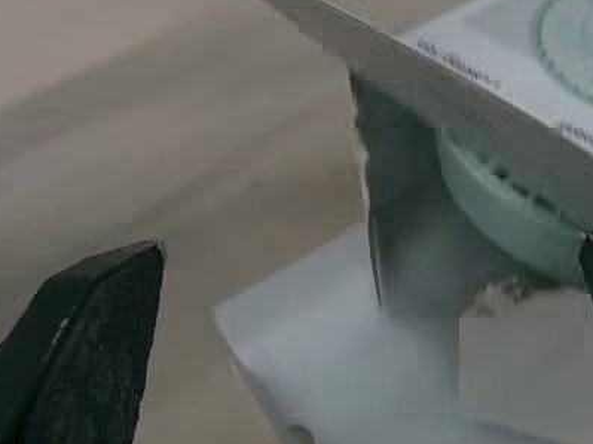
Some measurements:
nearer of the point at <61, 382> and the point at <137, 363>: the point at <61, 382>
depth reading for the point at <336, 412>: 21cm
deeper object, the point at <69, 336> vs the point at <265, 364>: the point at <265, 364>
